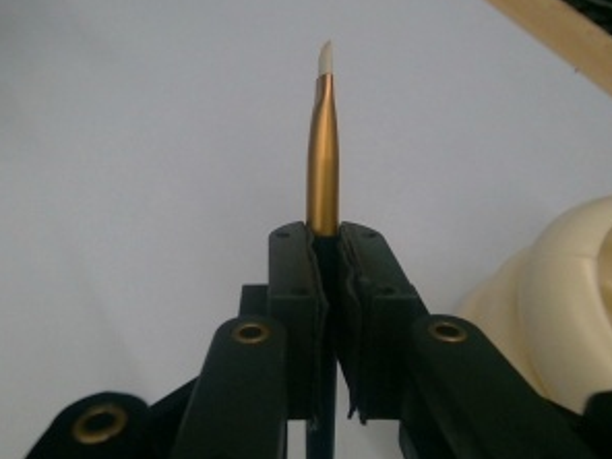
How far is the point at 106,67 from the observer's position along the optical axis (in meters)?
0.299

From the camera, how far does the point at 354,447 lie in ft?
0.671

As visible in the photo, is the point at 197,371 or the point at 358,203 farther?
the point at 358,203

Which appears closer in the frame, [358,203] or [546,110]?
[358,203]

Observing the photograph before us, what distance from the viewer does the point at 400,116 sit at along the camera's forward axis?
0.311 metres

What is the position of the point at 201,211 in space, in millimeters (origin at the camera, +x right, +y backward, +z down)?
(-60, -254, -10)

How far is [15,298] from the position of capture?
0.216 m

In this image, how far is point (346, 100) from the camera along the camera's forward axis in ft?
1.025

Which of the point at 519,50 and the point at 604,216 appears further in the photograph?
the point at 519,50

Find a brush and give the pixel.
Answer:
(323,147)

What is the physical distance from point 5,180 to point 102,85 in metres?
0.088

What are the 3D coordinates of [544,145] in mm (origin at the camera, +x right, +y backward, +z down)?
(163, -315, -57)

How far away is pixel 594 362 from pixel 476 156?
0.189m

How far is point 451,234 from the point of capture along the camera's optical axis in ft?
0.881

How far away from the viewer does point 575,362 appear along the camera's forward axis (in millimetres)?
141

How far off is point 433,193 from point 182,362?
0.581ft

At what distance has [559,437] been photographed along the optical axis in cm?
5.1

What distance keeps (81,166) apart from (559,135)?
12.48 inches
